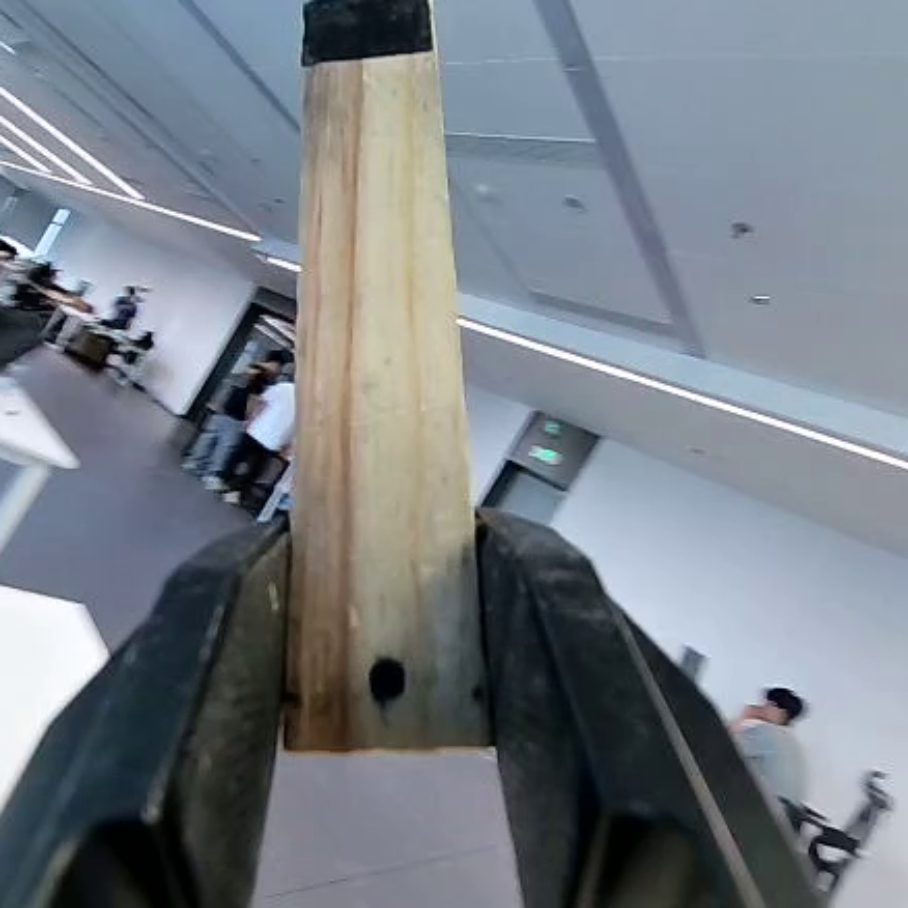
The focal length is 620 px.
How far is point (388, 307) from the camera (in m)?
0.104
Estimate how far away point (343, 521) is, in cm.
9.3
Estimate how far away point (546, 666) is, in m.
0.063
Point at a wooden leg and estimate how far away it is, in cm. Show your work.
Position in the image: (370, 307)
Edge pixels: (297, 371), (463, 371)
Apparent size = 463 − 297 = 166 px
True size ≈ 2.7 cm
Distance from the camera = focal length × true size ÷ apparent size = 620 × 2.7 ÷ 166 = 10.1 cm
